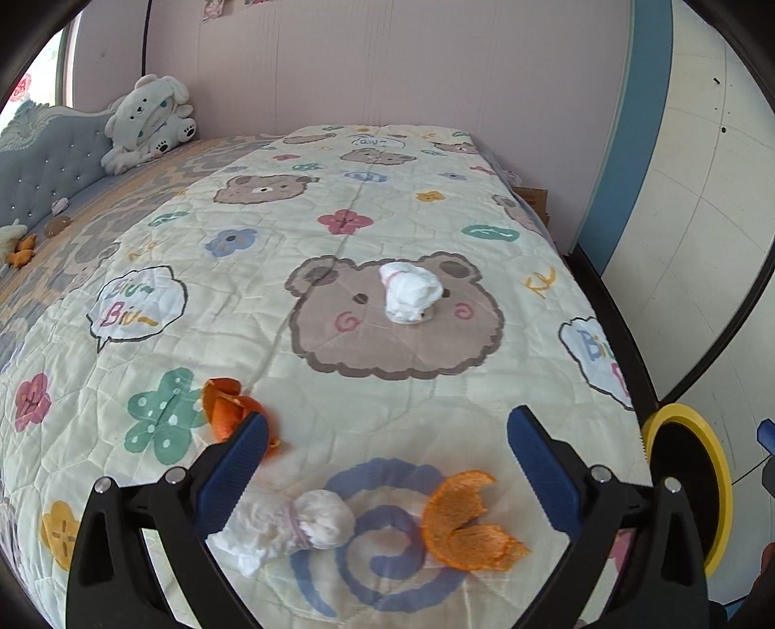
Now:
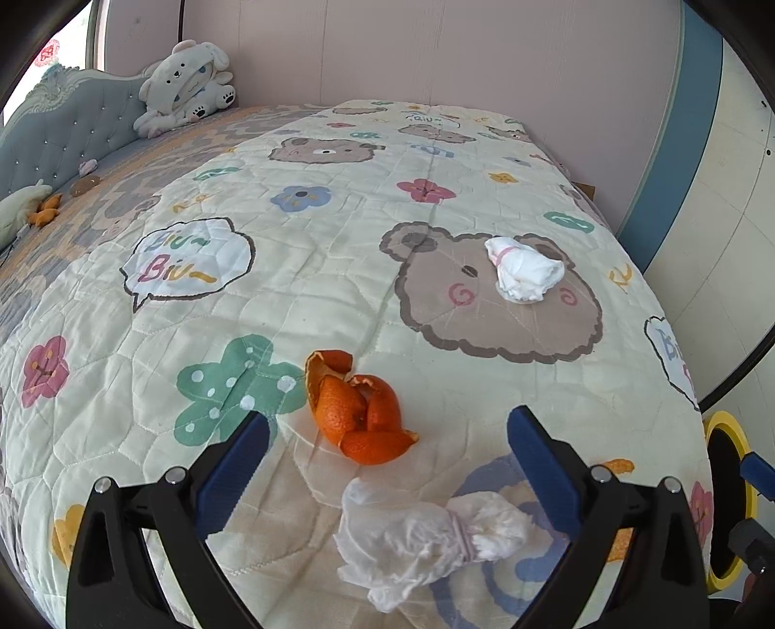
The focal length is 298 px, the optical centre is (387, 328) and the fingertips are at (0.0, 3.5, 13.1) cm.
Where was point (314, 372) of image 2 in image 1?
[209, 395]
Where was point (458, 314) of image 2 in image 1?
[341, 340]
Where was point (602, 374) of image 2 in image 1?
[489, 385]
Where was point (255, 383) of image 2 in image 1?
[179, 405]
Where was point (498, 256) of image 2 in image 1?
[387, 281]
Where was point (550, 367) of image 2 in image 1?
[427, 382]
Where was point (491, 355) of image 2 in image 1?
[365, 375]
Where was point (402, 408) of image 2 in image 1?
[281, 422]
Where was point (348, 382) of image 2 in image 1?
[235, 403]
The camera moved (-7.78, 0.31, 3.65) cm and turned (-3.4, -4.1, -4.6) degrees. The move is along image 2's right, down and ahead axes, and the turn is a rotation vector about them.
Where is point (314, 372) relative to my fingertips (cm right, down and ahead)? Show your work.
Same point in image 1: (209, 395)
Lens distortion: too large to triangulate
Estimated depth ≈ 15.5 cm
Right of the camera = (x − centre x) × depth ÷ focal length = (314 − 387) × 15.5 ÷ 298 = -3.8 cm
Down from the camera = (y − centre y) × depth ÷ focal length = (372 − 328) × 15.5 ÷ 298 = 2.3 cm
From the fingertips = (right, down, depth) − fingertips = (-3.8, 2.3, 15.5) − (0.0, 3.5, 13.1) = (-3.8, -1.2, 2.4) cm
Between the fingers? no
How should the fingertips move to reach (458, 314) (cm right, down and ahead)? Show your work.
Same point in image 1: (341, 340)
Lens distortion: small
Corrected for the turn = (341, 340) rotated by (3.4, 4.1, 4.6) degrees = (363, 319)
Disparity in x = 363 − 458 = -95 px
Pixels from centre = 363 − 387 = -24 px
Depth = (focal length × move right − pixels from centre × move ahead) ÷ disparity = (298 × (-7.78) − (-24) × 3.65) ÷ (-95) = (-2318.44 − (-87.6)) ÷ (-95) = -2230.84 ÷ (-95) = 23.5 cm
Right of the camera = (x − centre x) × depth ÷ focal length = (458 − 387) × 23.5 ÷ 298 = 5.6 cm
Down from the camera = (y − centre y) × depth ÷ focal length = (314 − 328) × 23.5 ÷ 298 = -1.1 cm
From the fingertips = (right, down, depth) − fingertips = (5.6, -1.1, 23.5) − (0.0, 3.5, 13.1) = (5.6, -4.6, 10.4) cm
Between the fingers? no
